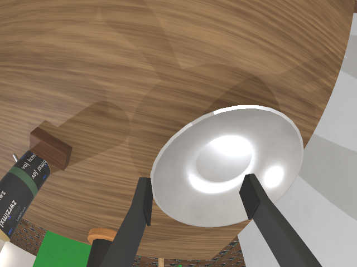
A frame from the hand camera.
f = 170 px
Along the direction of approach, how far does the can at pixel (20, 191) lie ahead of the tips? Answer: 0.6 cm
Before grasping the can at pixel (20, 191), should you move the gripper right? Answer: No
